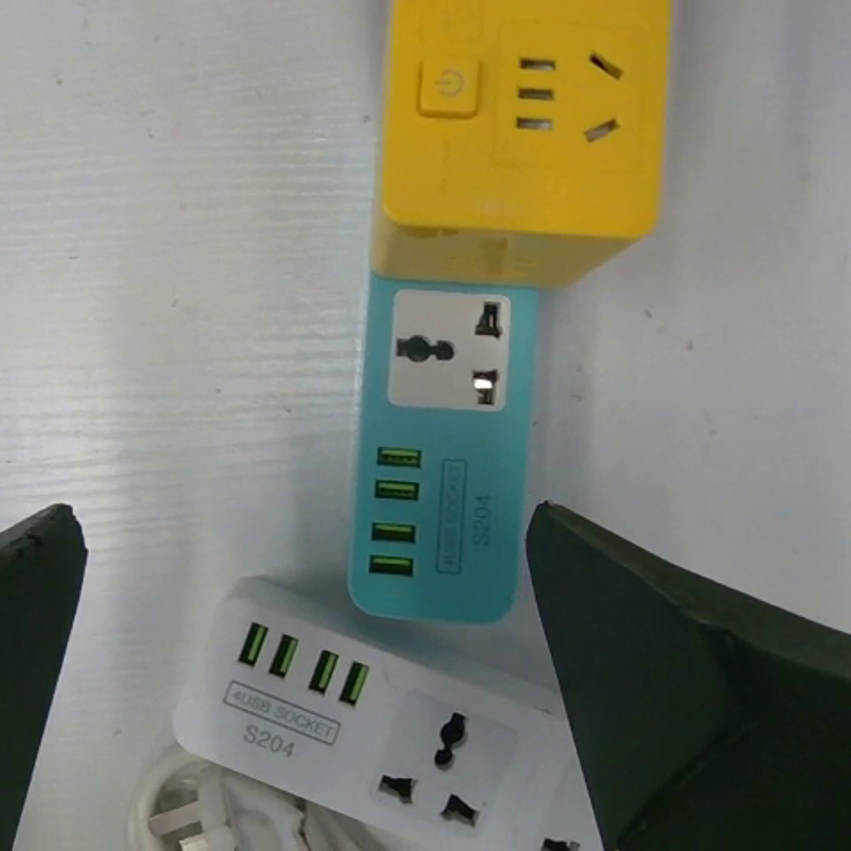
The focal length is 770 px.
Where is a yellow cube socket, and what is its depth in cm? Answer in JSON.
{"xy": [523, 78], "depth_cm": 16.0}
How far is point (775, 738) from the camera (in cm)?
7.1
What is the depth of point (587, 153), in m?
0.16
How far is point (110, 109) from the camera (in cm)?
25.6
